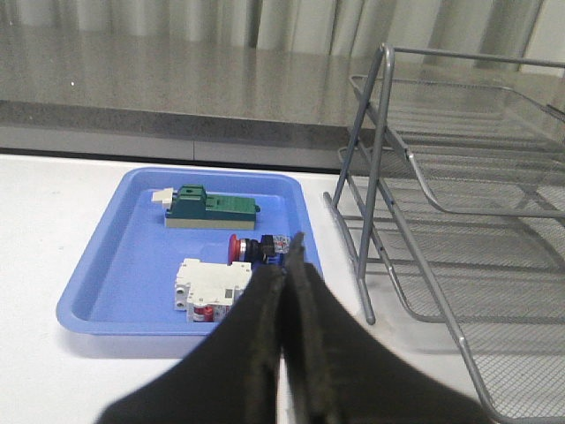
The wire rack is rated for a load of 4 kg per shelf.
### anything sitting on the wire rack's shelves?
no, they look empty

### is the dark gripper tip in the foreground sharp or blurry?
blurry

### Let me know the depth of the green block located at 210,206. Reply in plain English.
The green block located at 210,206 lies at roughly 553 mm from the camera.

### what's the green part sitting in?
the blue tray

### Find out if the blue tray located at 107,266 is farther than 240 mm from the camera
Answer yes or no.
yes

### In the actual world, the white block located at 213,286 is how far from the red-capped button located at 249,250? Reply in plain English.
Going straight from the white block located at 213,286 to the red-capped button located at 249,250 covers 88 mm.

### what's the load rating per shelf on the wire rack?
4 kg

